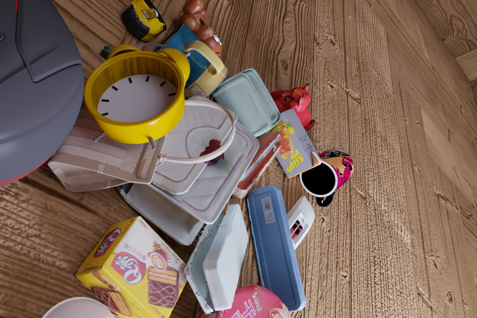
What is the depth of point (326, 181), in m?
0.84
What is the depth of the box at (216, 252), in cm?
56.8
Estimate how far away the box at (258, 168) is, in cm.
73.9
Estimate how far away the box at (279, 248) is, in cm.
68.7
